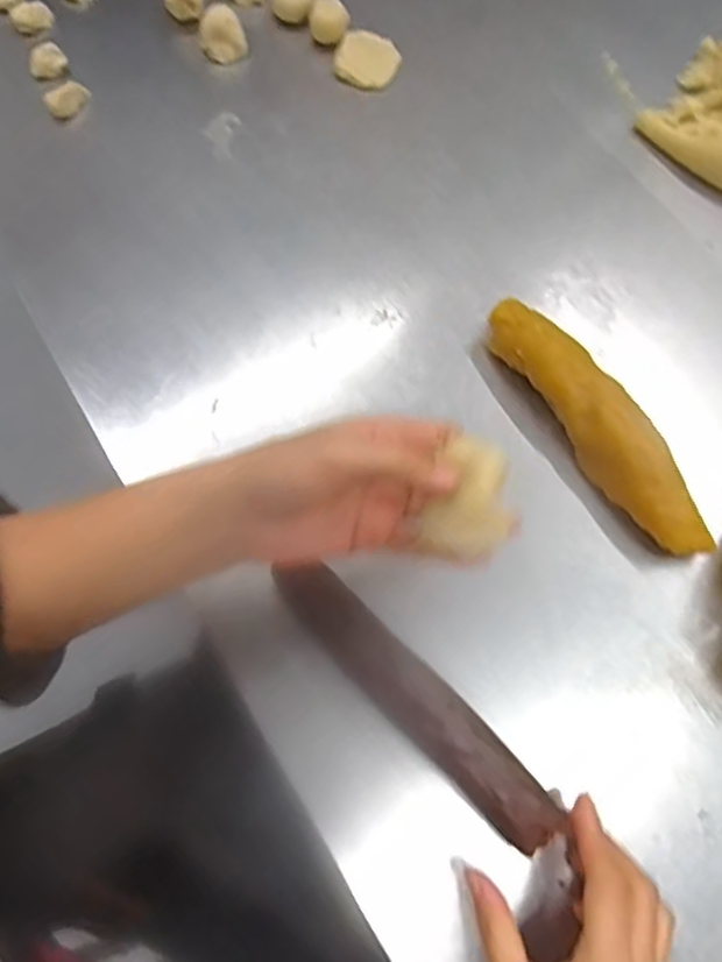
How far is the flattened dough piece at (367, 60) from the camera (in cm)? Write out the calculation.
Endpoints: (337, 46), (396, 74)
True span ≈ 5.2 cm
Span in the image = √((396 − 337)² + (74 − 46)²) = 65 px
Focal length ≈ 700 px
Distance from the camera = focal length × true span / span in the image = 700 × 5.2 / 65 = 56.0 cm
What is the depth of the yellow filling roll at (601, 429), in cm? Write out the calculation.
Endpoints: (504, 298), (698, 553)
True span ≈ 20.0 cm
Span in the image = √((698 − 504)² + (553 − 298)²) = 320 px
Distance from the camera = focal length × true span / span in the image = 700 × 20.0 / 320 = 43.8 cm
